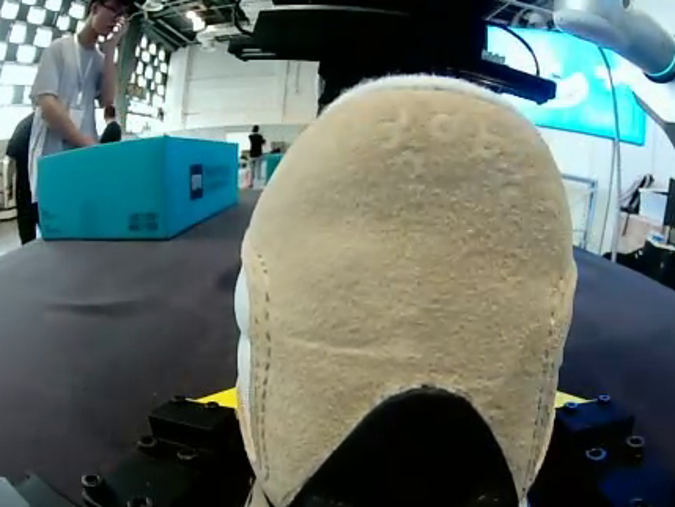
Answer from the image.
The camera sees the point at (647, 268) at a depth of 158.1 cm.
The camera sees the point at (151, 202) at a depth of 40.4 cm.
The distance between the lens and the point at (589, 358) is 16.1 cm.
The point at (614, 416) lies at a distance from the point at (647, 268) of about 258.6 cm.
